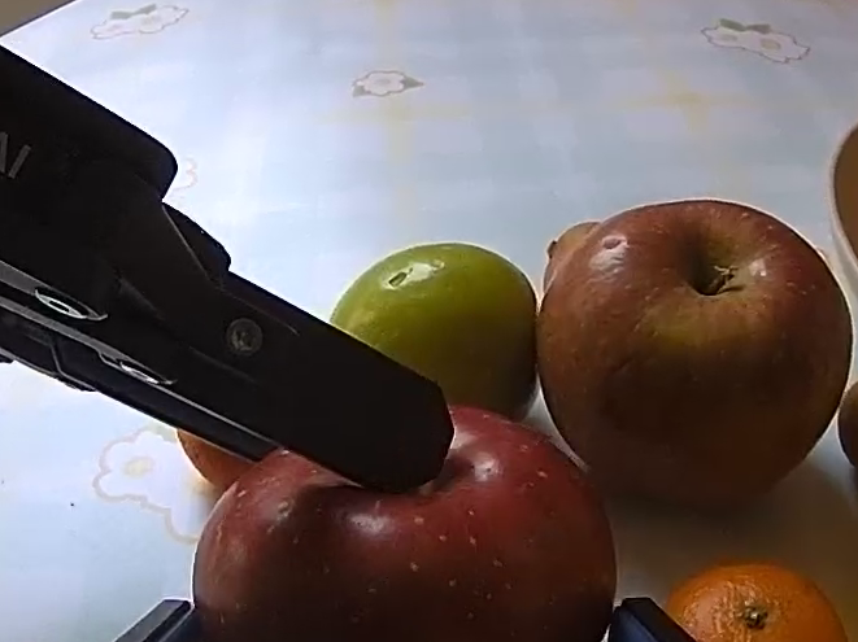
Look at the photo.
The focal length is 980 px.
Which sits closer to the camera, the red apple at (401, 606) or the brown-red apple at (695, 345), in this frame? The red apple is closest.
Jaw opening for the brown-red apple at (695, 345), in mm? My estimate is 64 mm.
